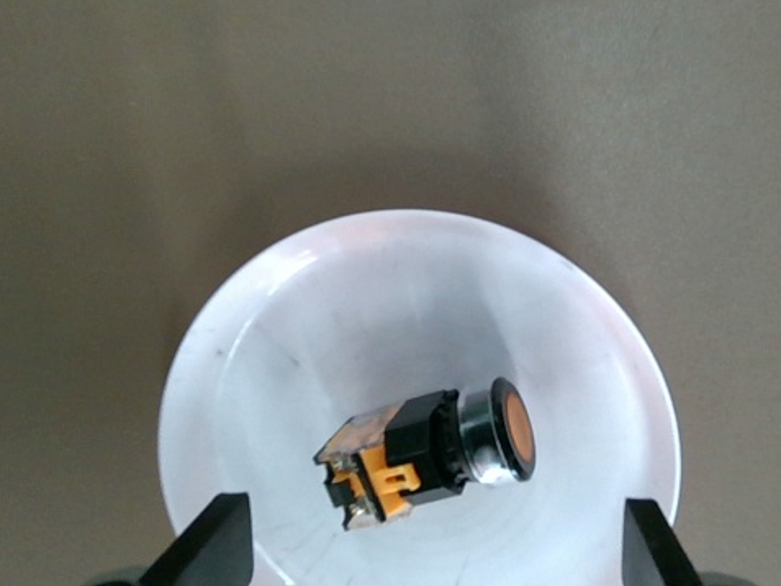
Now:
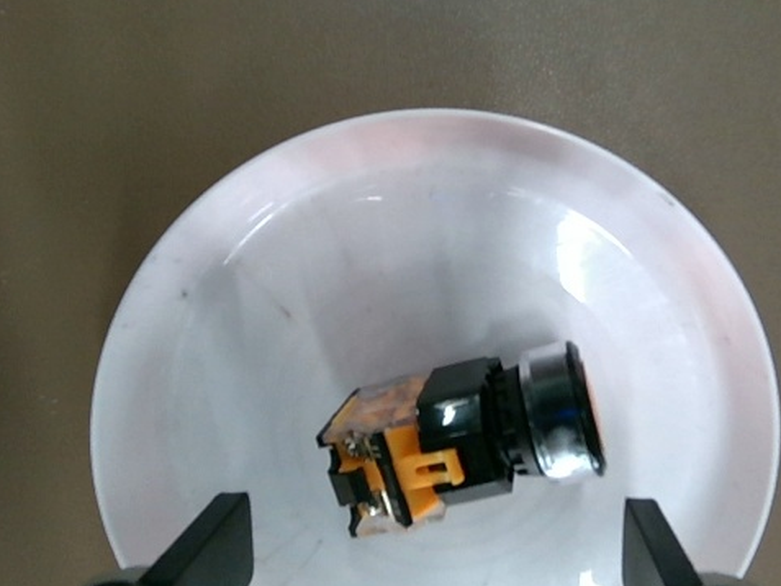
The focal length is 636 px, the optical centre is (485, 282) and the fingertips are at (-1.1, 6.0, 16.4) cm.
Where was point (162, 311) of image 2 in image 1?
[204, 367]
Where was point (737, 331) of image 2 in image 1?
[642, 361]
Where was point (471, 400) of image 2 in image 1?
[423, 427]
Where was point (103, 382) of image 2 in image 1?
[165, 421]
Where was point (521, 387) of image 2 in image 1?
[458, 416]
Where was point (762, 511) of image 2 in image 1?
[673, 503]
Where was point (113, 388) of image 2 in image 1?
[172, 426]
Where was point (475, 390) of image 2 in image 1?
[426, 419]
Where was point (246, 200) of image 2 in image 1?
[258, 283]
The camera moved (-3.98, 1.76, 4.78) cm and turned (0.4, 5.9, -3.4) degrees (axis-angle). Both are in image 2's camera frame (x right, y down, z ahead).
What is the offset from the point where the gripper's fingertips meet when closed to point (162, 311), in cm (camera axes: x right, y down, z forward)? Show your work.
Same point in image 1: (204, 367)
Lens distortion: small
Without the rotation = (204, 367) rotated by (-0.4, -5.9, 3.4) degrees = (116, 356)
Disparity in x = 116 − 162 = -46 px
Pixels from centre = 116 − 485 = -369 px
Depth = (focal length × move right − pixels from centre × move ahead) ÷ disparity = (636 × (-3.98) − (-369) × 4.78) ÷ (-46) = (-2531.28 − (-1763.82)) ÷ (-46) = -767.46 ÷ (-46) = 16.7 cm
Right of the camera = (x − centre x) × depth ÷ focal length = (162 − 485) × 16.7 ÷ 636 = -8.5 cm
Down from the camera = (y − centre y) × depth ÷ focal length = (311 − 282) × 16.7 ÷ 636 = 0.8 cm
From the fingertips = (right, down, depth) − fingertips = (-8.5, 0.8, 16.7) − (-1.1, 6.0, 16.4) = (-7.4, -5.2, 0.3) cm
Would the fingertips close on that exact spot? no
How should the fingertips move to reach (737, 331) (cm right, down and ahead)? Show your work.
Same point in image 1: (642, 361)
Lens distortion: small
Without the rotation = (642, 361) rotated by (-0.4, -5.9, 3.4) degrees = (569, 371)
Disparity in x = 569 − 737 = -168 px
Pixels from centre = 569 − 485 = 84 px
Depth = (focal length × move right − pixels from centre × move ahead) ÷ disparity = (636 × (-3.98) − 84 × 4.78) ÷ (-168) = (-2531.28 − 401.52) ÷ (-168) = -2932.8 ÷ (-168) = 17.5 cm
Right of the camera = (x − centre x) × depth ÷ focal length = (737 − 485) × 17.5 ÷ 636 = 6.9 cm
Down from the camera = (y − centre y) × depth ÷ focal length = (331 − 282) × 17.5 ÷ 636 = 1.3 cm
From the fingertips = (right, down, depth) − fingertips = (6.9, 1.3, 17.5) − (-1.1, 6.0, 16.4) = (8.0, -4.7, 1.1) cm
Would the fingertips close on that exact spot? no
